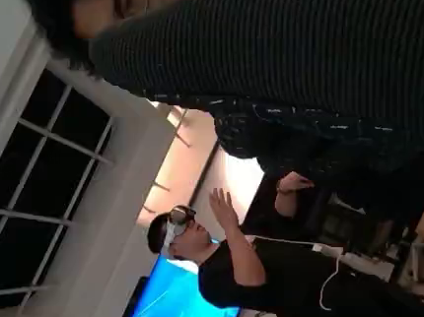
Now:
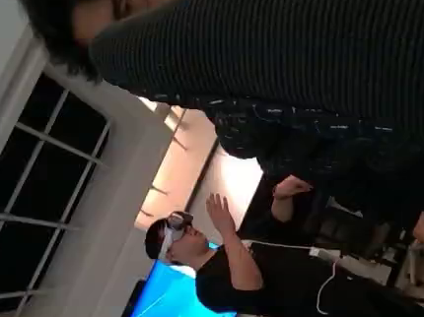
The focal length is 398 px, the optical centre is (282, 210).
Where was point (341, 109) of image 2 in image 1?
on the gripper
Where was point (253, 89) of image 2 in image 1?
on the gripper
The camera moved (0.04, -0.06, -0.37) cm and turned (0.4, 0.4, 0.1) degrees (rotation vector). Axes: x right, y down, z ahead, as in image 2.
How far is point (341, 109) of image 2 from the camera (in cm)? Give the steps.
Match in image 1: it moves with the camera, so can't triangulate
Depth by eye ≈ 7.4 cm
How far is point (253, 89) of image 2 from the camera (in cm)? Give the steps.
Match in image 1: it moves with the camera, so can't triangulate
Depth by eye ≈ 7.9 cm
